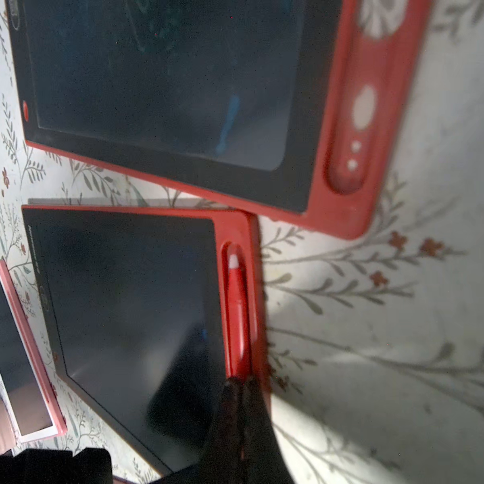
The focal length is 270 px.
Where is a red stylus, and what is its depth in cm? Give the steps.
Location: (239, 347)
Edges: (233, 253), (241, 378)
Size in pixels = sqrt((241 - 233)**2 + (378 - 253)**2) = 125 px
Real size ~ 4.1 cm
Depth = focal length * real size / size in pixels = 270 * 4.1 / 125 = 8.9 cm
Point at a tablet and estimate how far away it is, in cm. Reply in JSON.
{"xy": [236, 101], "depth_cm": 7.8}
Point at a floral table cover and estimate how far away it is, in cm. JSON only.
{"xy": [457, 331], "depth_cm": 6.0}
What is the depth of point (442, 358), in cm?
6.2
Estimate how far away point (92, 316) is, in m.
0.172
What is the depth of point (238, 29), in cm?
7.3
